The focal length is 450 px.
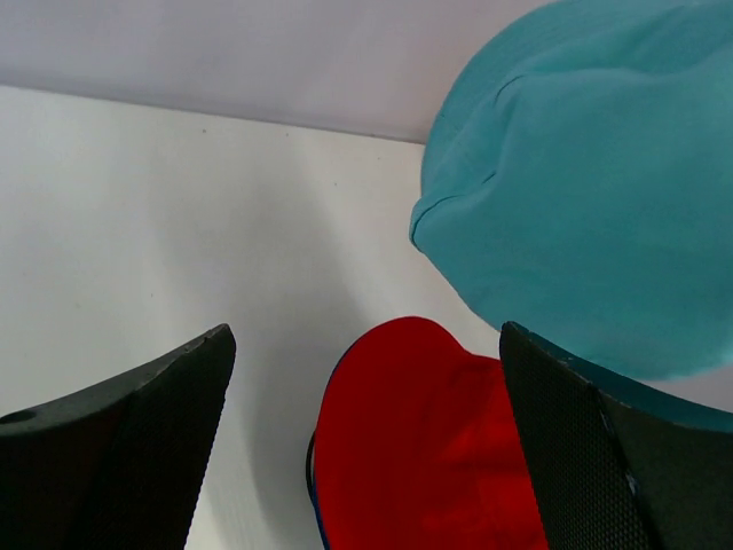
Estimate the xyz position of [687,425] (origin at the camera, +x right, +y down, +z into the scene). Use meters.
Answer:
(0.046, 0.021, 0.064)

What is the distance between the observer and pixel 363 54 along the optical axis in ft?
1.763

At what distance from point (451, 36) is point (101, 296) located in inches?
19.53

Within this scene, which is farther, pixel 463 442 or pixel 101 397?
pixel 463 442

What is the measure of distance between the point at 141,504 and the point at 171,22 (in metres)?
0.453

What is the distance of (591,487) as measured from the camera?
88mm

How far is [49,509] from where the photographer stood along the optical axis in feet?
0.212

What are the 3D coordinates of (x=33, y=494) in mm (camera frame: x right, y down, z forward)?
(-46, 30, 61)

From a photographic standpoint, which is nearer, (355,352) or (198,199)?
(355,352)

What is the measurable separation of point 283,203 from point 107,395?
482 millimetres

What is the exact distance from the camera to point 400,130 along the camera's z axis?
0.728 meters

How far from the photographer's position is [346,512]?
332 mm

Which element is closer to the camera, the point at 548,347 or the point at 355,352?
the point at 548,347

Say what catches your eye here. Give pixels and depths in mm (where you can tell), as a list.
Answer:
- red hat (430, 447): 306 mm
- teal hat (584, 195)

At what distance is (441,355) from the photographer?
14.62 inches

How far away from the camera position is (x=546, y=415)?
110 mm

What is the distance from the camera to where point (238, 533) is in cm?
38.8

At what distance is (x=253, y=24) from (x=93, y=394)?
17.96 inches
